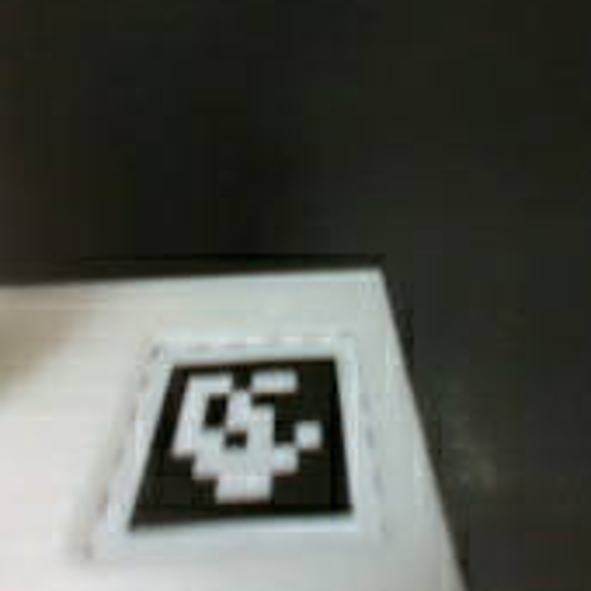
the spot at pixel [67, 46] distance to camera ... 0.123m
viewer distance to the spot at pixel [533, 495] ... 0.151m
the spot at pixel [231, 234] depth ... 0.133m
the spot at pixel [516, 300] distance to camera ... 0.138m
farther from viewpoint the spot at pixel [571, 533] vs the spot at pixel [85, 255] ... The spot at pixel [571, 533]
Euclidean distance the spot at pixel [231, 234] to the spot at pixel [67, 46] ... 0.042m
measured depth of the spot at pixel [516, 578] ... 0.157m
